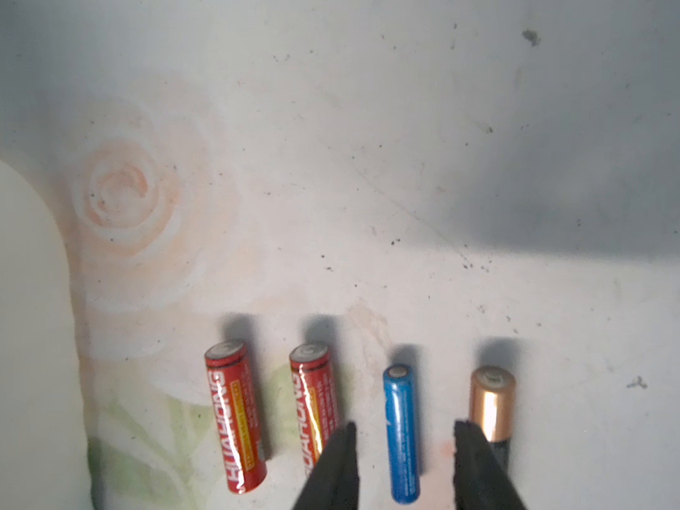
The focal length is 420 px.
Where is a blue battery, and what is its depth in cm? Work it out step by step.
Location: (403, 438)
Endpoints: (397, 363), (405, 504)
Size in pixels = sqrt((405 - 397)^2 + (504 - 363)^2) = 141 px
True size ≈ 4.6 cm
Distance = focal length * true size / size in pixels = 420 * 4.6 / 141 = 13.7 cm
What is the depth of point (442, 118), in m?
0.13
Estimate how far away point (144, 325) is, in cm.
15.7
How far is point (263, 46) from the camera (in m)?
0.13
